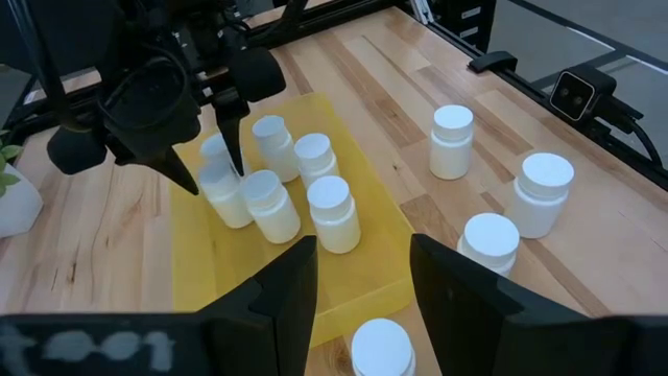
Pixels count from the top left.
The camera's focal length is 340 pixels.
* **distance from camera to the point at (613, 168) (millimetres):** 329
* **camera depth of the loose bottle near (381, 350) (millimetres):** 195
* **camera range to the point at (590, 20) (millimetres):** 2109
* **the point at (557, 45) distance from lens (millimetres):** 2005
* **depth reading for the point at (391, 41) (millimetres):** 573
